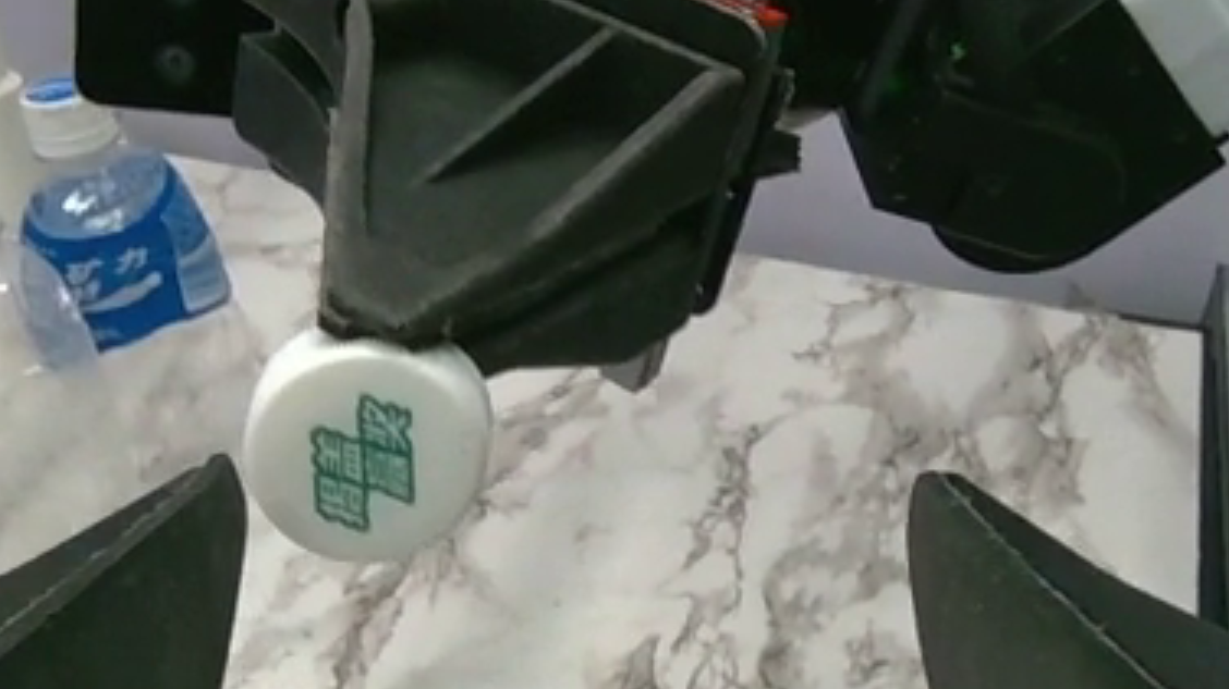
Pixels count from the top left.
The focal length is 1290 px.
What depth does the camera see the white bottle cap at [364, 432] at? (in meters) Roughly 0.155 m from the viewpoint.
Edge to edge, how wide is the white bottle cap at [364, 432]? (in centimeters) Probably around 3.0 cm.
